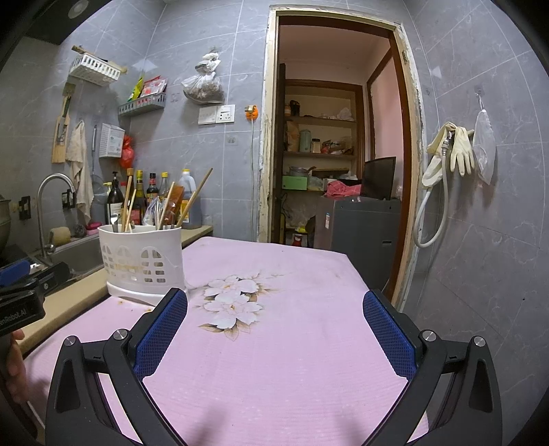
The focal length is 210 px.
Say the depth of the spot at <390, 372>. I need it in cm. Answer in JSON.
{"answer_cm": 17.4}
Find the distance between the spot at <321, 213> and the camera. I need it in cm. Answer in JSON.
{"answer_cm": 149.8}
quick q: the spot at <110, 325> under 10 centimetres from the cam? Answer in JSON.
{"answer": false}
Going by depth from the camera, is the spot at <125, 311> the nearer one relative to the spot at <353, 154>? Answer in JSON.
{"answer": true}
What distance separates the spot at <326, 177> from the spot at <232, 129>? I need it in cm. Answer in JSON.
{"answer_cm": 139.5}
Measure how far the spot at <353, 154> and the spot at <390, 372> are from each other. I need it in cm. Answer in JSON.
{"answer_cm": 214.4}
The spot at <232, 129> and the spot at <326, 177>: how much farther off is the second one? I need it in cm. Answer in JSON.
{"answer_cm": 119.6}
